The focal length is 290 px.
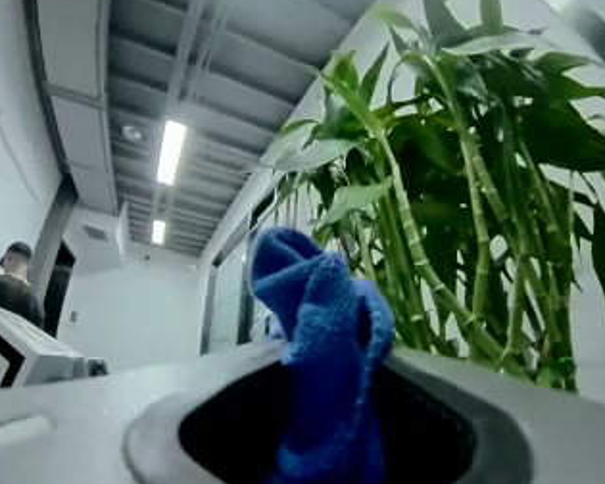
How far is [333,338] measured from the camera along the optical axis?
0.283 feet

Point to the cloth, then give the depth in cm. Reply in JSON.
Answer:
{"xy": [321, 383], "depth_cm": 8.6}

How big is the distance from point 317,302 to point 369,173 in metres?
0.386

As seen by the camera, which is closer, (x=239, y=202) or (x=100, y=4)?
(x=100, y=4)

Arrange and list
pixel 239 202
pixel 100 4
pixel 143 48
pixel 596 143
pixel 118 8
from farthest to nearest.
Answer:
pixel 239 202 → pixel 143 48 → pixel 118 8 → pixel 100 4 → pixel 596 143

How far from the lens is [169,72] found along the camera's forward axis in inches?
90.48

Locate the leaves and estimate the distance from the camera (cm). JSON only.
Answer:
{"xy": [479, 194], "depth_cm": 29.7}

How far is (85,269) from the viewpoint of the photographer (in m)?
4.769

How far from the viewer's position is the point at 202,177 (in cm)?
383.2

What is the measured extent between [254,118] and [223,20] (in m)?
1.112

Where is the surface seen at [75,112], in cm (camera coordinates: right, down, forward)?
(-219.2, -114.3, 225.2)

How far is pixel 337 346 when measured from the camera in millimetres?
86

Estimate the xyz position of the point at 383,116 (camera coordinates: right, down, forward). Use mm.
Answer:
(121, -191, 402)

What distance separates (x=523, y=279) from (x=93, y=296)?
5.980m

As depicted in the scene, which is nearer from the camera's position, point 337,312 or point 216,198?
point 337,312

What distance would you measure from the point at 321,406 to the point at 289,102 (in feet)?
9.376

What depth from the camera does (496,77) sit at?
0.284m

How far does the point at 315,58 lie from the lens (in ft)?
7.034

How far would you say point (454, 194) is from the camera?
0.417 meters
